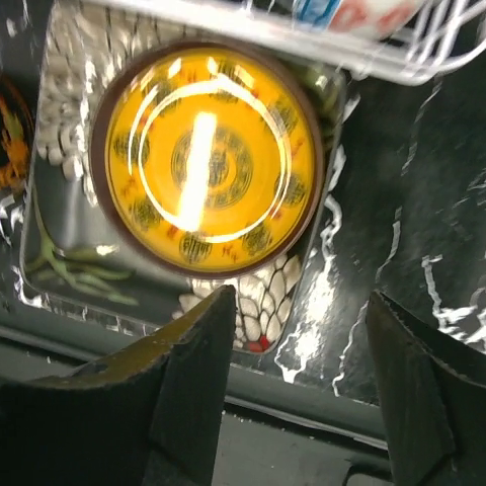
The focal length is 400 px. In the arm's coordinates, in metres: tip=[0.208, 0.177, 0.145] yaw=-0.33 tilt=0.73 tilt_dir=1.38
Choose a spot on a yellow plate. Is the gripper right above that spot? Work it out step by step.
Yellow plate: pixel (208, 157)
Spot straight below the gripper: (322, 246)
Gap right in the picture ≈ -0.074 m
Gap up in the picture ≈ 0.061 m
Picture right, in the arm's axes = (cos(yaw), sin(yaw)) = (cos(-0.33), sin(-0.33)) = (0.946, -0.324)
Picture up, in the arm's axes = (-sin(yaw), cos(yaw)) = (0.324, 0.946)
Move = gap right × picture right + gap up × picture up = -0.074 × (0.946, -0.324) + 0.061 × (0.324, 0.946) = (-0.050, 0.082) m
Goal = tip + move = (0.208, 0.177) + (-0.050, 0.082) = (0.158, 0.259) m
Length of the move = √((-0.050)² + 0.082²) = 0.096 m
Lined up (within 0.02 m)? 0.096 ≥ 0.02, so no
